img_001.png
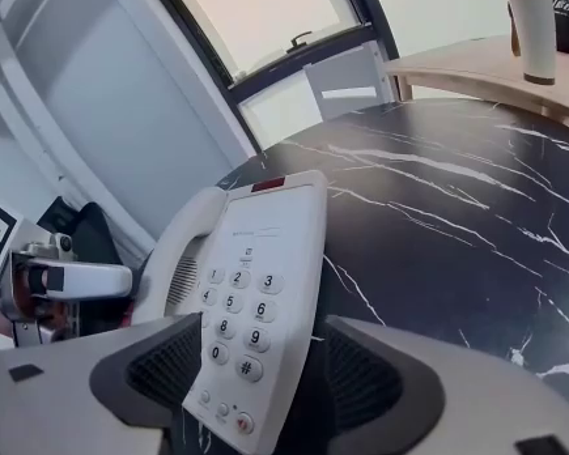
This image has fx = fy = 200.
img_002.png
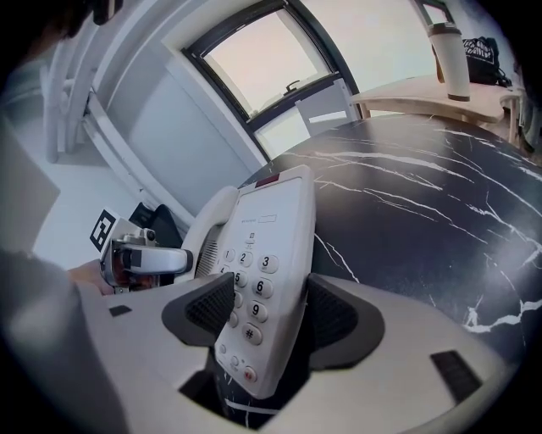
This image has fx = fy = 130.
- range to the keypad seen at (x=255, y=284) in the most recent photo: 4 in.
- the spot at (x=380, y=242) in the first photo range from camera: 7 in.
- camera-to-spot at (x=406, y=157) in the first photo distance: 9 in.
